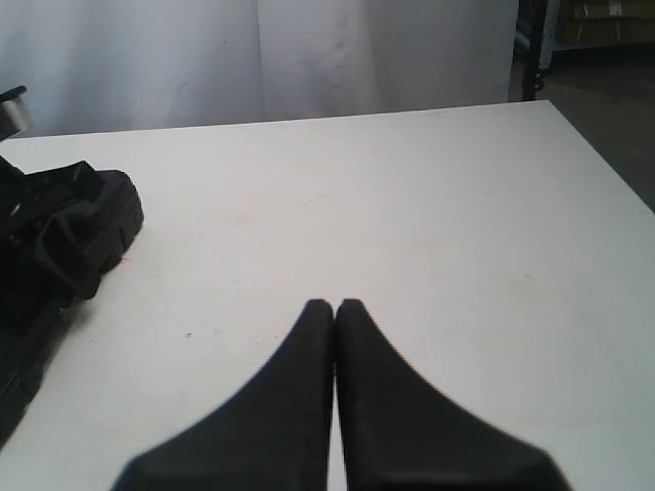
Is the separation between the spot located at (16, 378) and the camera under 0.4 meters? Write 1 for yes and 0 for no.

1

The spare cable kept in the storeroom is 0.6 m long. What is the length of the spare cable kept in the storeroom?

0.6 m

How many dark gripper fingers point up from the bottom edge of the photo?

Two

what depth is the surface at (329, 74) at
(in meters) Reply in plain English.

I'd say 0.766 meters.

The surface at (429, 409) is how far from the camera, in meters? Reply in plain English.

Estimated at 0.070 meters.

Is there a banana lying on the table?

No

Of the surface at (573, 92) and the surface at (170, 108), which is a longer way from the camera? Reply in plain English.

The surface at (573, 92) is further.

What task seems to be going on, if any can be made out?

None clear; the gripper isn't holding anything

